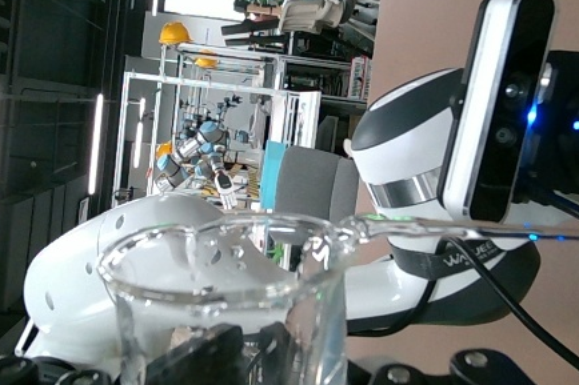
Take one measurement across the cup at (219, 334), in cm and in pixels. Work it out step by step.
Actual size ≈ 4.6 cm
Edges: (120, 334), (344, 334)
Size in pixels = 344 − 120 = 224 px
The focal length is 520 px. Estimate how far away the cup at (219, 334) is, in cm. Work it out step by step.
Distance = focal length × actual size ÷ size in pixels = 520 × 4.6 ÷ 224 = 10.7 cm
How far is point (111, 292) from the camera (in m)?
0.103
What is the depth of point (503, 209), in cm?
19.3
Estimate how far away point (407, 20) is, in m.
1.043
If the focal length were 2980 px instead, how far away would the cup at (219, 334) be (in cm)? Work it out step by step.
Distance = focal length × actual size ÷ size in pixels = 2980 × 4.6 ÷ 224 = 61.2 cm
